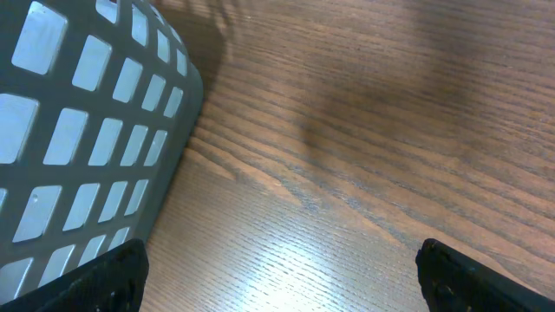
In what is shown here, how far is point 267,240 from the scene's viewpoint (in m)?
0.220

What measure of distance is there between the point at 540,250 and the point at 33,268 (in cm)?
28.1

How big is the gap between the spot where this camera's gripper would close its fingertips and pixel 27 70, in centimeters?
10.8

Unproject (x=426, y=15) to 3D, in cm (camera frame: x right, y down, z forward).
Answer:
(10.7, -10.4, 20.4)

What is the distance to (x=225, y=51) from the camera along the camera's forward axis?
245 millimetres

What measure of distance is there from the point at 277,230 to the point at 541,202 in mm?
174

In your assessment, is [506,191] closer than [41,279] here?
No

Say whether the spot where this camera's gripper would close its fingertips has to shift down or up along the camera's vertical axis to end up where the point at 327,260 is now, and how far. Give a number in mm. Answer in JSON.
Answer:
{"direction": "down", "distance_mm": 43}

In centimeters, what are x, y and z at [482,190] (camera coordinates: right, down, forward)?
(13.5, 2.2, 18.5)

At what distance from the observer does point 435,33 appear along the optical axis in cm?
20.1

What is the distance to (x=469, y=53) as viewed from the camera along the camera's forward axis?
19.4 cm

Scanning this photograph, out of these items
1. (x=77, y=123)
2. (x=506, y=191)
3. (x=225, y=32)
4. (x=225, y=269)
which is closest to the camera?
(x=77, y=123)

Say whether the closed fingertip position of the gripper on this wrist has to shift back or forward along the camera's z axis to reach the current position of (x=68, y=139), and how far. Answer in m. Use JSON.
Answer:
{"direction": "forward", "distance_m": 0.027}

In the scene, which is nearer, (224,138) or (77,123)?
(77,123)

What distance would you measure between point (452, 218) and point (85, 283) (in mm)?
203

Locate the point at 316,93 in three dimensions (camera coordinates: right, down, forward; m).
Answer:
(0.029, -0.050, 0.220)

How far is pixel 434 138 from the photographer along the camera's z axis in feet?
0.642

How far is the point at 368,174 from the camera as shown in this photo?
0.673 feet

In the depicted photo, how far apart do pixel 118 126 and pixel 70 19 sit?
0.189 feet

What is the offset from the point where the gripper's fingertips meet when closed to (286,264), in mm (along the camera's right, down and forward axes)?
(6, 49, 119)

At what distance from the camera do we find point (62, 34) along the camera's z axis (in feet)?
0.341

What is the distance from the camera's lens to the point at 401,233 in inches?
7.70

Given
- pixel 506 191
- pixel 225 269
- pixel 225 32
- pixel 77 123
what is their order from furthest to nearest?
pixel 225 32 → pixel 225 269 → pixel 506 191 → pixel 77 123

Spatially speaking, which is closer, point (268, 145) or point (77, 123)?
point (77, 123)

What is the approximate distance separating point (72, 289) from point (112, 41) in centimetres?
10.6

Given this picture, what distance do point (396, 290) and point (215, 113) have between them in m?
0.194

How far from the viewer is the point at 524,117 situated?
0.598 feet
